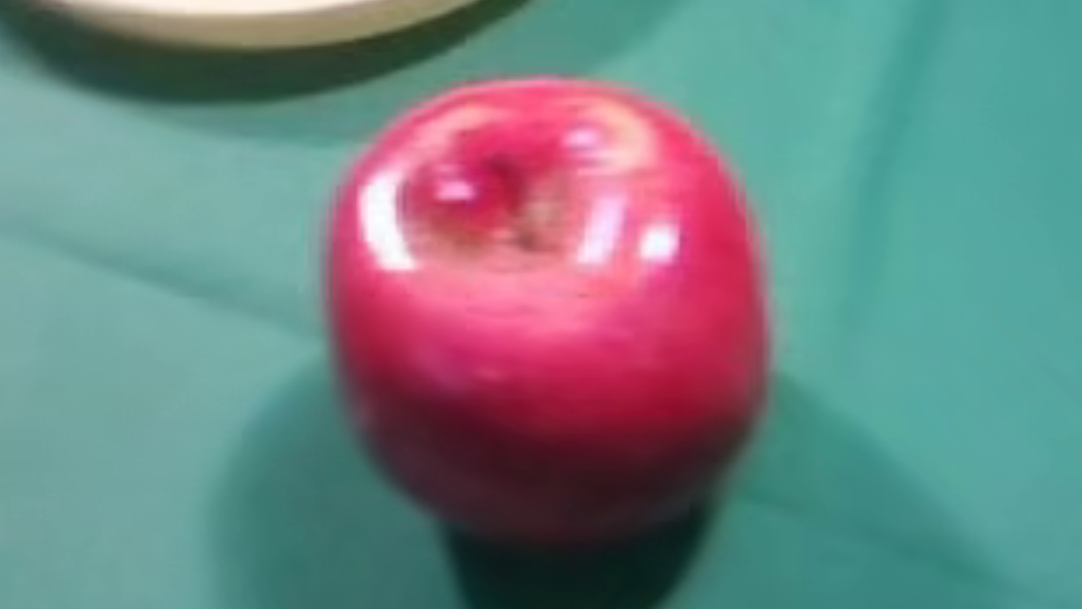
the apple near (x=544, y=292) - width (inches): 2.8
